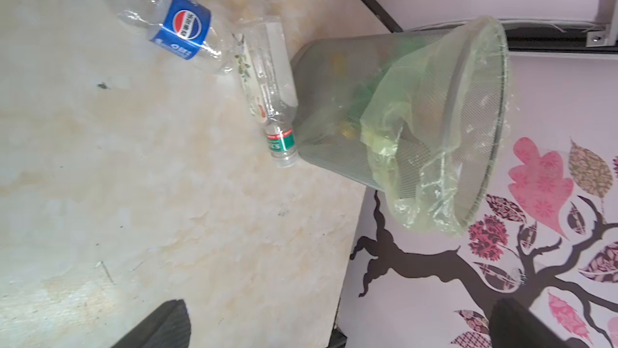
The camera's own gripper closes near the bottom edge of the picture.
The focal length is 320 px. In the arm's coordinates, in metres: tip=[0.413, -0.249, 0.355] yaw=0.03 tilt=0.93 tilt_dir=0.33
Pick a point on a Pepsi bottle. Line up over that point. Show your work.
Pepsi bottle: pixel (179, 25)
Where the gripper would land: (42, 141)
Offset right in the image ≈ 0.110 m
Offset up in the image ≈ 0.101 m
Image right, in the arm's axes = (cos(yaw), sin(yaw)) = (cos(0.03), sin(0.03)) = (1.000, 0.030)
Image up, in the arm's axes = (-sin(yaw), cos(yaw)) = (-0.030, 1.000)
Move = offset right × image right + offset up × image up = 0.110 × (1.000, 0.030) + 0.101 × (-0.030, 1.000) = (0.107, 0.104) m
Target = tip + move = (0.413, -0.249) + (0.107, 0.104) = (0.520, -0.145) m
Distance to move = √(0.107² + 0.104²) = 0.149 m
Lined up before the move (within 0.02 m)? 0.149 ≥ 0.02, so no
